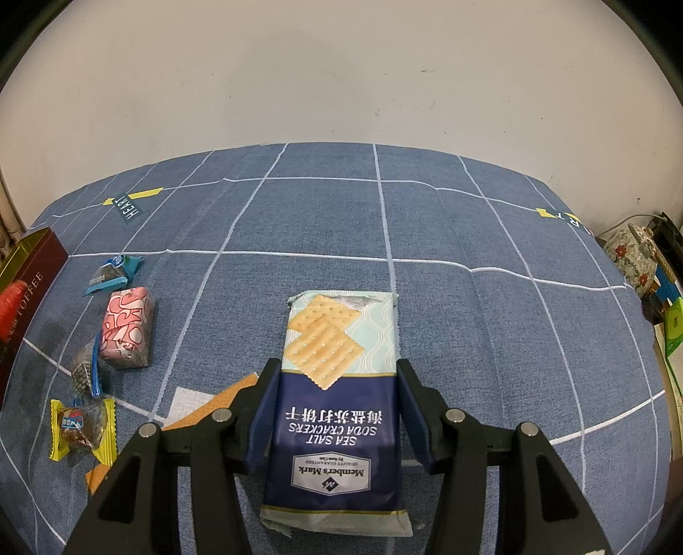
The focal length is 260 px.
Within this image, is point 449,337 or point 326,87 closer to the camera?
point 449,337

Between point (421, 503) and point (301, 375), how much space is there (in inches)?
3.20

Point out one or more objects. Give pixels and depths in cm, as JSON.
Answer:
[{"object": "cracker pack", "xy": [340, 401], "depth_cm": 10.0}]

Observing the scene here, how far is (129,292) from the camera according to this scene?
5.16 inches

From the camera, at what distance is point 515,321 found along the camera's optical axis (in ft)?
0.48

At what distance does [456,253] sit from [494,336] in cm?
7.4

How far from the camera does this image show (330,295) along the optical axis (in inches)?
5.40

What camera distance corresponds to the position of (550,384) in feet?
0.38

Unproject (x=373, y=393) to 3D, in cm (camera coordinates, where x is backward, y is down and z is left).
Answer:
(-10.2, 4.0, -1.5)

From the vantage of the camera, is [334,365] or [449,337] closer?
[334,365]

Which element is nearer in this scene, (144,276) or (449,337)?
(449,337)

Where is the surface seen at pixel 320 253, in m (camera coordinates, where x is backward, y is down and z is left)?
(-0.184, -0.029, 0.011)

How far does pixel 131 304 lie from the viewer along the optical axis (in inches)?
4.88

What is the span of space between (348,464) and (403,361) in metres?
0.05

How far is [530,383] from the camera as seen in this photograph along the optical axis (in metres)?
0.12

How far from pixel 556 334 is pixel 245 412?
0.644 feet

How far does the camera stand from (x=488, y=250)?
0.19m

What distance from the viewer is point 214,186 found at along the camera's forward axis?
262 mm
